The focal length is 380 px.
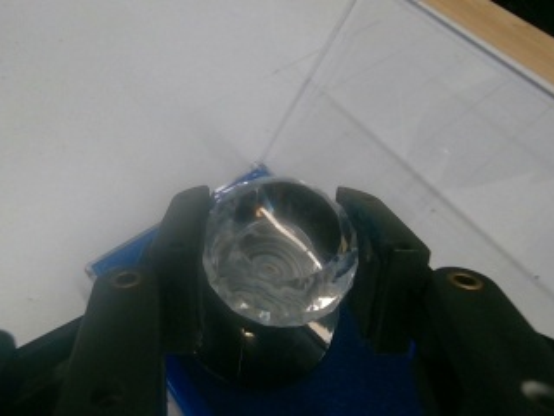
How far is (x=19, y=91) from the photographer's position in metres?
0.19

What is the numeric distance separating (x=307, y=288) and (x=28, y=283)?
0.12m

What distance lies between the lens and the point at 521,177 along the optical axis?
0.22 meters

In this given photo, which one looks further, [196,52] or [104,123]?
[196,52]

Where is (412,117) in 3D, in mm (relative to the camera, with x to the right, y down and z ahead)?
(79, -53, 229)

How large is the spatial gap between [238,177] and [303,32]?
0.429 ft

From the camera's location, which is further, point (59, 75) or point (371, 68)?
point (371, 68)

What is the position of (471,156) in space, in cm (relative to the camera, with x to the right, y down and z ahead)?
(10.8, -2.8, 22.0)

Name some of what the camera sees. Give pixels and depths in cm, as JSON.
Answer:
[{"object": "stamp", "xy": [277, 250], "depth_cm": 9.0}, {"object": "lid", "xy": [464, 155], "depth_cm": 22.0}]

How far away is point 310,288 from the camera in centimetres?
8.6

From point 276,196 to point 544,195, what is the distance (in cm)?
18.7

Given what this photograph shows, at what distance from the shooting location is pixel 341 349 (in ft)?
0.45

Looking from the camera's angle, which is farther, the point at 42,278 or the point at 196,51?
the point at 196,51

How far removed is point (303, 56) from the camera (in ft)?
0.79

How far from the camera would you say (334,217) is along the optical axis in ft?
0.30

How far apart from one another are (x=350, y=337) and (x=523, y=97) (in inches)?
8.35

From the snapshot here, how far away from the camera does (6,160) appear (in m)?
0.17

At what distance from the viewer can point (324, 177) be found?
0.637 ft
